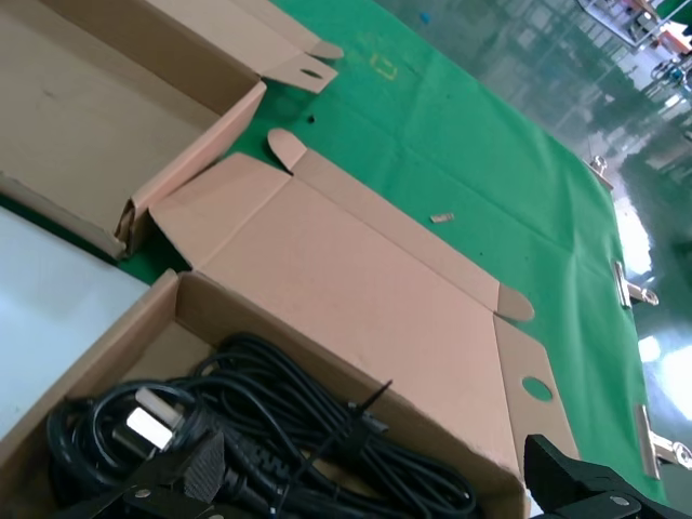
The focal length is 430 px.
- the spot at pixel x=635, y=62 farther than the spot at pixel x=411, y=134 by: 454.7 cm.
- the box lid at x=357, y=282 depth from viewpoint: 31.4 cm.
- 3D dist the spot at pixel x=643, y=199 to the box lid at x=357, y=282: 368.8 cm.
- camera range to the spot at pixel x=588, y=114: 349.0 cm.
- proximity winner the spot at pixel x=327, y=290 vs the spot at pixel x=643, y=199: The spot at pixel x=327, y=290.
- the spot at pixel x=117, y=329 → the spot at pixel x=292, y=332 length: 8.9 cm.
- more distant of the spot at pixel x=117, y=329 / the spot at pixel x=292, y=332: The spot at pixel x=292, y=332.
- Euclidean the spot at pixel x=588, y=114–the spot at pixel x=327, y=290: 398.5 cm.
